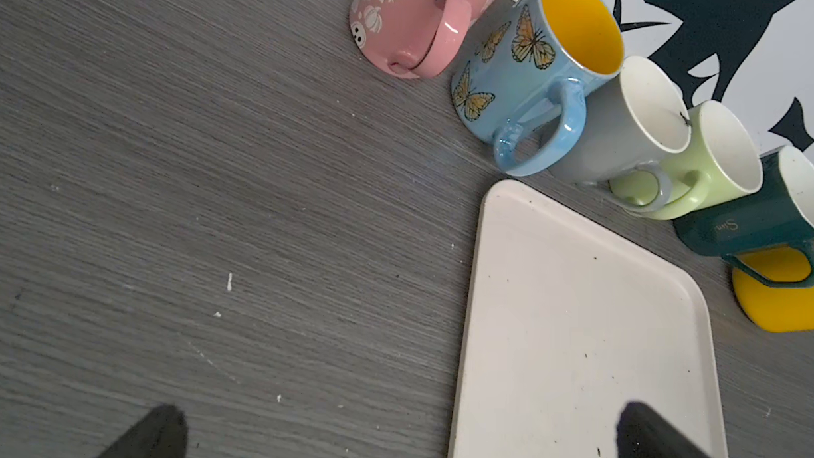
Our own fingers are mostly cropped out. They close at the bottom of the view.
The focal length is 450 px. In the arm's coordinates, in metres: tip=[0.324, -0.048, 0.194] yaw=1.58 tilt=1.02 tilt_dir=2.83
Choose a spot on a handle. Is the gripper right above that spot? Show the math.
Handle: at (567, 90)
Spot straight below the gripper: (239, 429)
Offset right in the image ≈ 0.167 m
Offset up in the image ≈ 0.187 m
Image right, in the arm's axes = (cos(yaw), sin(yaw)) = (cos(1.58), sin(1.58)) = (-0.009, 1.000)
Image up, in the arm's axes = (-sin(yaw), cos(yaw)) = (-1.000, -0.009)
Move = offset right × image right + offset up × image up = 0.167 × (-0.009, 1.000) + 0.187 × (-1.000, -0.009) = (-0.189, 0.165) m
Goal = tip + move = (0.324, -0.048) + (-0.189, 0.165) = (0.135, 0.117) m
Distance to move = √((-0.189)² + 0.165²) = 0.251 m
Lined up (within 0.02 m)? 0.251 ≥ 0.02, so no
